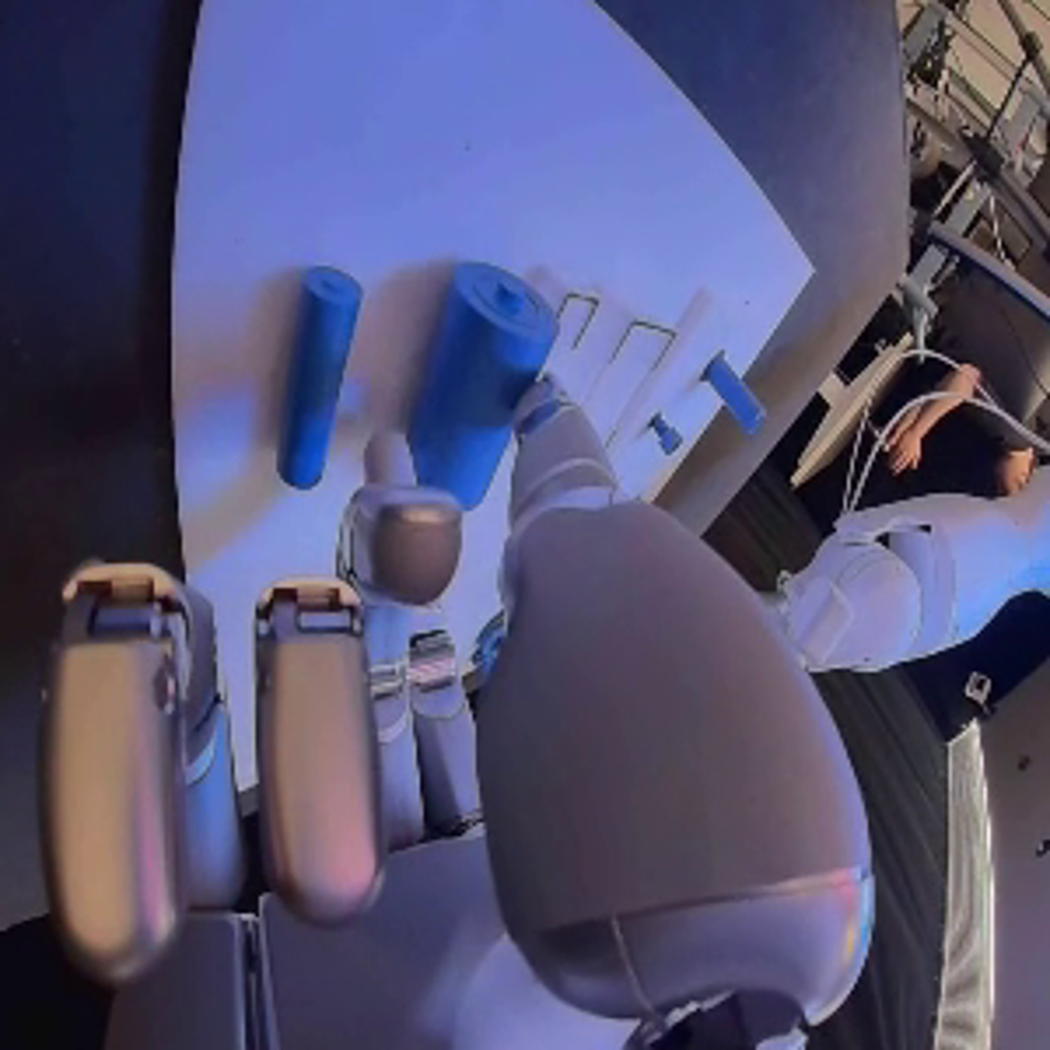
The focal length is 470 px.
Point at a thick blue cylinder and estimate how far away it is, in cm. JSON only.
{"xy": [477, 383], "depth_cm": 13.0}
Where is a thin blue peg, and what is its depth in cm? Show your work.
Position in the image: (320, 365)
Edge pixels: (300, 488), (335, 270)
Apparent size = sqrt((335 - 300)^2 + (488 - 270)^2) = 221 px
Actual size ≈ 5.0 cm
Depth = focal length * actual size / apparent size = 470 * 5.0 / 221 = 10.6 cm
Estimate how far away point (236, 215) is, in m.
0.080
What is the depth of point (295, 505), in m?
0.152
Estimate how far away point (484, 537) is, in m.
0.260
